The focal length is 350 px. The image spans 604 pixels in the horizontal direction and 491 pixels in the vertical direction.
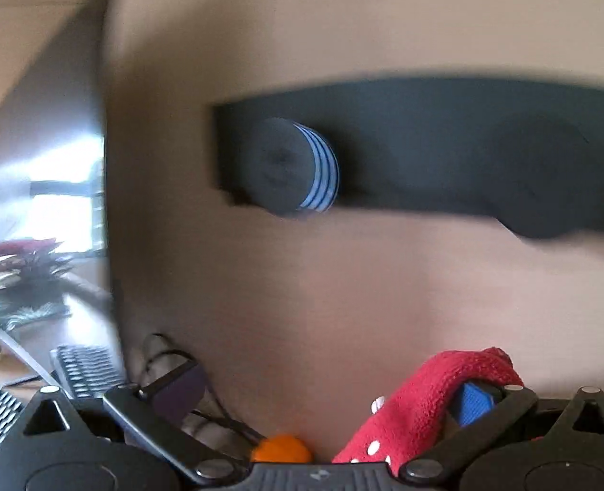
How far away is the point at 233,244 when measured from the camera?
314 millimetres

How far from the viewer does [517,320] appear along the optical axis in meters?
0.192

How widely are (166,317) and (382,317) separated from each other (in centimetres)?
26.5

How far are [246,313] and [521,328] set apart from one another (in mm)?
236

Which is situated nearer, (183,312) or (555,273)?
(555,273)

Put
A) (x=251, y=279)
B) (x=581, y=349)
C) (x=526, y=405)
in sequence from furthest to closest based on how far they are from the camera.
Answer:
(x=251, y=279), (x=581, y=349), (x=526, y=405)

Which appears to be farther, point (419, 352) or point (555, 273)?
point (419, 352)

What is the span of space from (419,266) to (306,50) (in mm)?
166

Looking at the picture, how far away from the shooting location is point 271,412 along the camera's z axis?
1.107 ft

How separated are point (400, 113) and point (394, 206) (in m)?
0.062

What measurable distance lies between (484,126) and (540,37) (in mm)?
68

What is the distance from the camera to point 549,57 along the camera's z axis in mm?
134

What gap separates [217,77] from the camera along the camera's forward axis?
0.270m

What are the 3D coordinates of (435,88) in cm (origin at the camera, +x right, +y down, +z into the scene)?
(7.1, -8.8, 17.1)

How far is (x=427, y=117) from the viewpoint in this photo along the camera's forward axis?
0.178m

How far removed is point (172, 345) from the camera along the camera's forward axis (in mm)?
399

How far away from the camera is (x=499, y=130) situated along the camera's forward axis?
0.498 feet

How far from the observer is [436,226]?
212mm

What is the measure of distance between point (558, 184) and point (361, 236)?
138mm

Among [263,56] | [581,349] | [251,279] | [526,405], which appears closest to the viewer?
[526,405]

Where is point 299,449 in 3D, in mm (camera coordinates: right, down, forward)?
(-5, 199, 308)

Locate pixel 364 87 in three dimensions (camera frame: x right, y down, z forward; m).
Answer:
(0.036, -0.095, 0.194)
